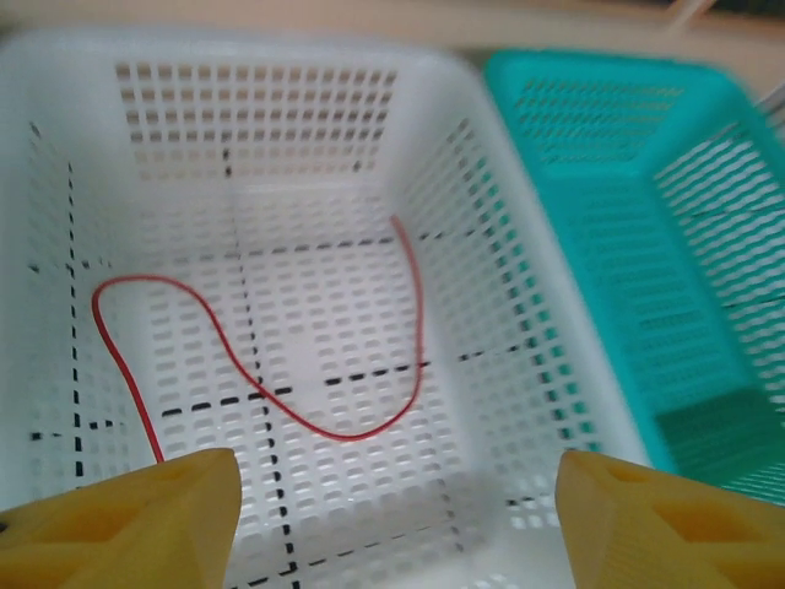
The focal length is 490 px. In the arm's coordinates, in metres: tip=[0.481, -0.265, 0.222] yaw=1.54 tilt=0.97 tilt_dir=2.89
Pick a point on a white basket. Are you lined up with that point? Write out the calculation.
White basket: at (492, 246)
Going straight down, the gripper lands at: (279, 520)
Error right in the image ≈ 0.105 m
Error up in the image ≈ 0.153 m
Image right, in the arm's axes = (cos(yaw), sin(yaw)) = (cos(1.54), sin(1.54)) = (0.031, 1.000)
Image up, in the arm's axes = (-sin(yaw), cos(yaw)) = (-1.000, 0.031)
Move = error right * image right + error up * image up = 0.105 * (0.031, 1.000) + 0.153 * (-1.000, 0.031) = (-0.150, 0.110) m
New position = tip + move = (0.481, -0.265) + (-0.150, 0.110) = (0.331, -0.155) m
Length of the move = sqrt((-0.150)^2 + 0.110^2) = 0.186 m
Lined up (within 0.02 m)? 0.186 >= 0.02, so no
